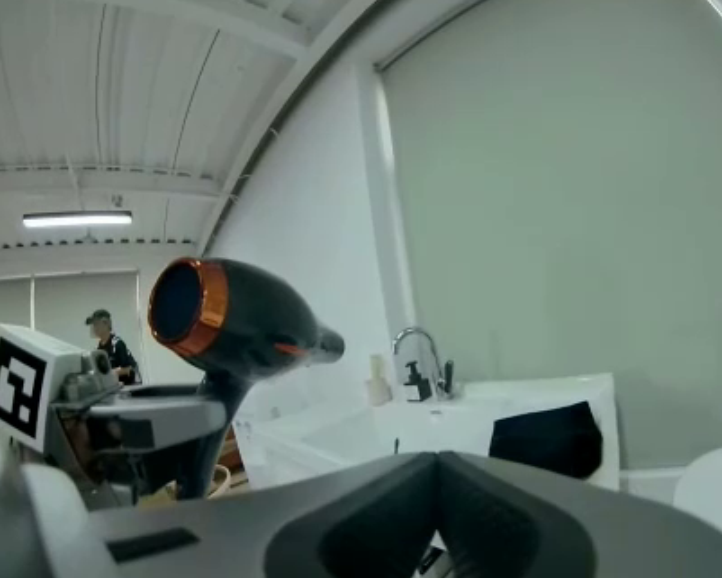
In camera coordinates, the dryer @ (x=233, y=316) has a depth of 6.6 in.
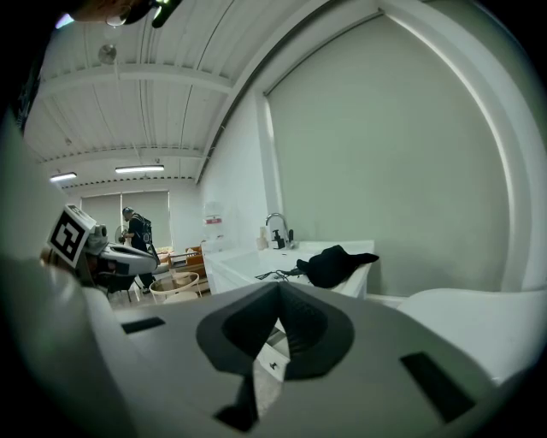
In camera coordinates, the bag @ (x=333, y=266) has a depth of 15.5 in.
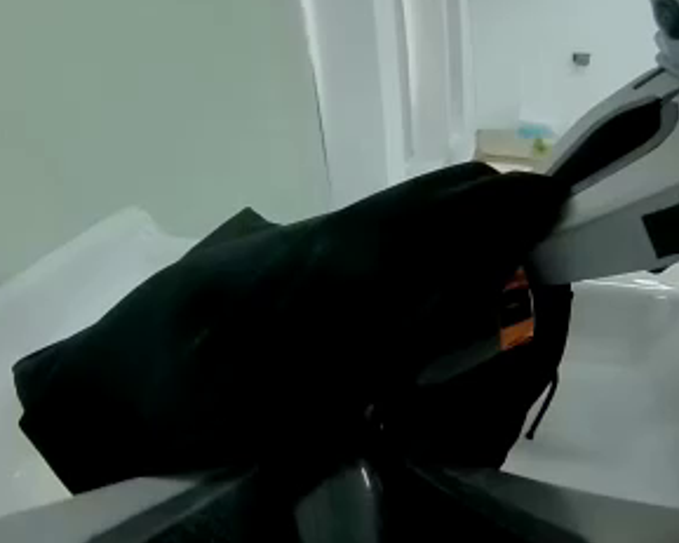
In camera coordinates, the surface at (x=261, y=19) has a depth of 27.9 in.
